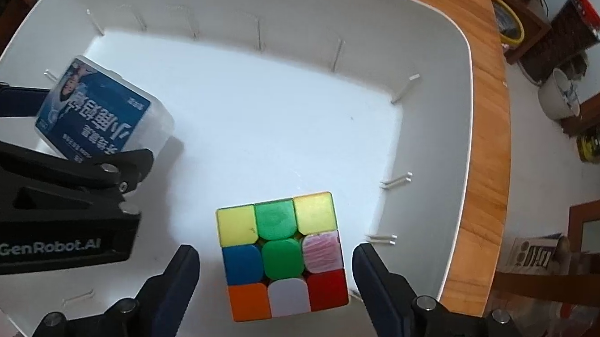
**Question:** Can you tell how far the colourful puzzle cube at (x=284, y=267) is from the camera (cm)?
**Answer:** 11.6 cm, roughly.

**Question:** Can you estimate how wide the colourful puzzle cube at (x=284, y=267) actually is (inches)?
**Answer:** Around 2.1 in across.

